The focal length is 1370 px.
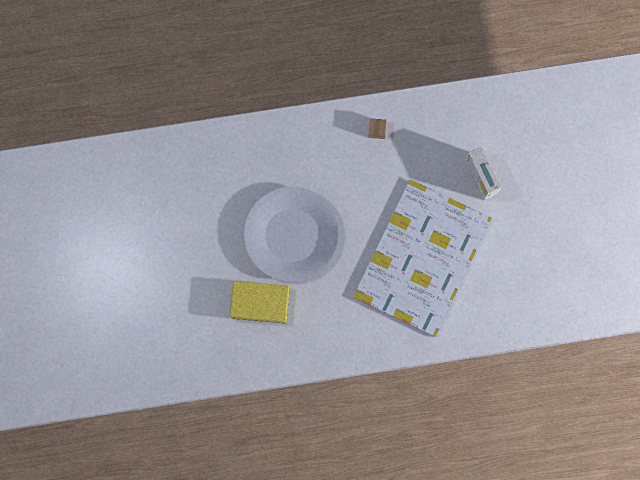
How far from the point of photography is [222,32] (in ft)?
10.723

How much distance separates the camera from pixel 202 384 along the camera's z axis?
2.489 m

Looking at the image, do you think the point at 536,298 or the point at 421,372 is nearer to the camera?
the point at 536,298

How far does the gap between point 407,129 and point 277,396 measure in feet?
2.786

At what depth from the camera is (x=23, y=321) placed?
2512mm

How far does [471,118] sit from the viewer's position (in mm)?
2556

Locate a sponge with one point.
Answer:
[259,302]

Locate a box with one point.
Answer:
[482,173]

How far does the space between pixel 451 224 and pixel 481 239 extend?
61 millimetres

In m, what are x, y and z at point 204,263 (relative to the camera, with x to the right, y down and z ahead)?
(-0.212, 0.043, 2.523)

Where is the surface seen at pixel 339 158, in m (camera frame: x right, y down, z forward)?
(0.036, -0.151, 2.549)

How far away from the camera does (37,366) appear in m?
2.499

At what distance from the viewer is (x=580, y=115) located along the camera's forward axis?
2554 millimetres

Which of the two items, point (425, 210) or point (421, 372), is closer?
point (425, 210)

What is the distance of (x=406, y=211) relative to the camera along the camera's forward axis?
8.272ft

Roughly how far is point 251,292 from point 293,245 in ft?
0.394

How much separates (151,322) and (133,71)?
0.940m

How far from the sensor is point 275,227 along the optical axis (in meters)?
2.527
